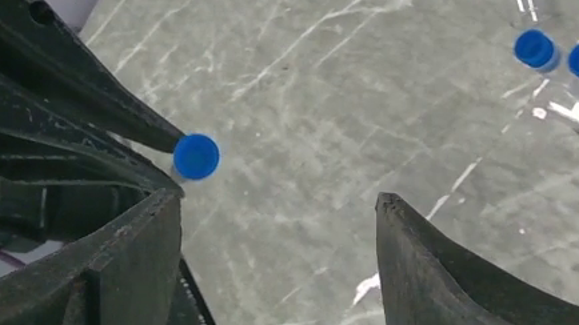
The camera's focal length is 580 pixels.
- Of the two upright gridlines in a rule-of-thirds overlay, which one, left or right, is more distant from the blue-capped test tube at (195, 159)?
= right
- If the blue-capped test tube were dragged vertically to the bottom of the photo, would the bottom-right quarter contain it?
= no
